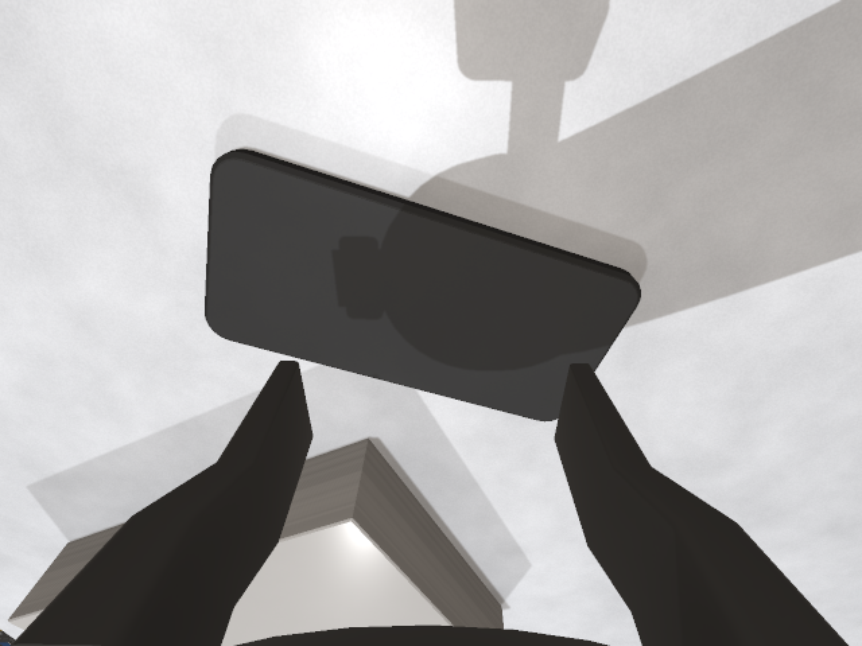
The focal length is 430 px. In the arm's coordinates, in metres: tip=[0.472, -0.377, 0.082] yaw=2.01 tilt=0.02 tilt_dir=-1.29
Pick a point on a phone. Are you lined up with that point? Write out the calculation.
Phone: pixel (402, 288)
Spot straight below the gripper: (437, 289)
Gap right in the image ≈ -0.012 m
Gap up in the image ≈ 0.000 m
Image right, in the arm's axes = (cos(yaw), sin(yaw)) = (cos(2.01), sin(2.01)) = (-0.425, 0.905)
Image up, in the arm's axes = (-sin(yaw), cos(yaw)) = (-0.905, -0.425)
Move = gap right * image right + gap up * image up = -0.012 * (-0.425, 0.905) + 0.000 * (-0.905, -0.425) = (0.005, -0.011) m
Target = tip + move = (0.472, -0.377) + (0.005, -0.011) = (0.477, -0.388) m
Distance to move = sqrt(0.005^2 + (-0.011)^2) = 0.012 m
Lined up (within 0.02 m)? 0.012 < 0.02, so yes
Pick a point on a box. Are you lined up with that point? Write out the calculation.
Box: pixel (333, 560)
Spot straight below the gripper: (437, 289)
Gap right in the image ≈ -0.042 m
Gap up in the image ≈ -0.110 m
Image right, in the arm's axes = (cos(yaw), sin(yaw)) = (cos(2.01), sin(2.01)) = (-0.425, 0.905)
Image up, in the arm's axes = (-sin(yaw), cos(yaw)) = (-0.905, -0.425)
Move = gap right * image right + gap up * image up = -0.042 * (-0.425, 0.905) + (-0.110) * (-0.905, -0.425) = (0.117, 0.009) m
Target = tip + move = (0.472, -0.377) + (0.117, 0.009) = (0.589, -0.368) m
Distance to move = sqrt(0.117^2 + 0.009^2) = 0.117 m
Lined up (within 0.02 m)? 0.117 >= 0.02, so no
